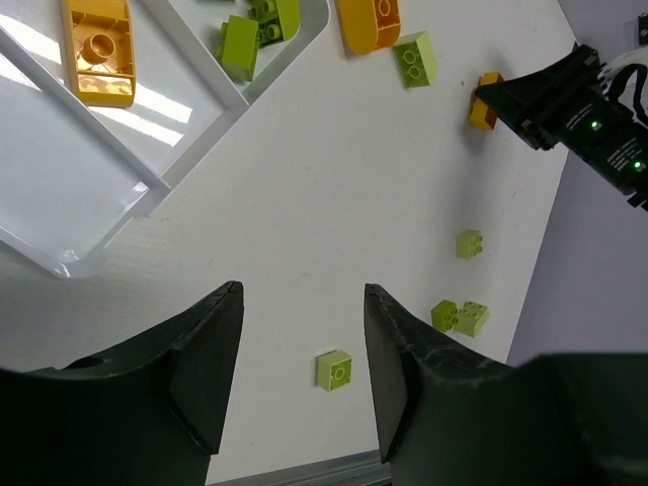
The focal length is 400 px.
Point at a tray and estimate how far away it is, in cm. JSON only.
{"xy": [68, 199], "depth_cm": 24.4}
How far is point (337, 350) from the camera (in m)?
0.435
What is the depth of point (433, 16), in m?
0.427
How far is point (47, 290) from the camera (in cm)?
24.9
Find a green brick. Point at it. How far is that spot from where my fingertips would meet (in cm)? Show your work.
Where the fingertips would meet: pixel (302, 291), depth ≈ 14.9 cm
Green brick: pixel (334, 365), depth ≈ 40.6 cm
Ahead = object depth − fingertip depth = 40.6 − 14.9 = 25.7 cm
Right of the fingertips ≈ 2.4 cm
Down from the fingertips ≈ 10.4 cm
Distance = √(ahead² + right² + down²) = √(25.7² + 2.4² + 10.4²) = 27.8 cm
